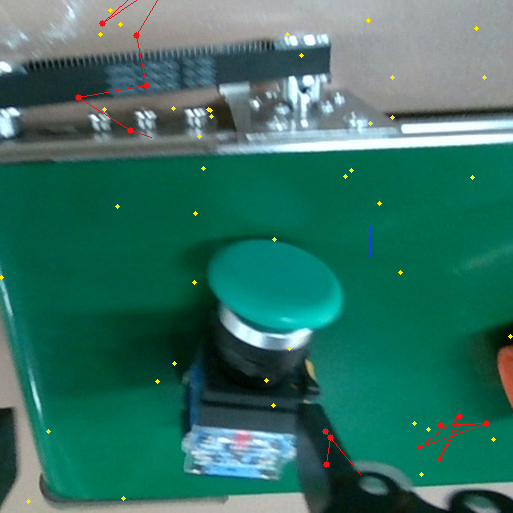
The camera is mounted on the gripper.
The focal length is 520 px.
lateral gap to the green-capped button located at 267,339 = 3.3 cm to the right.
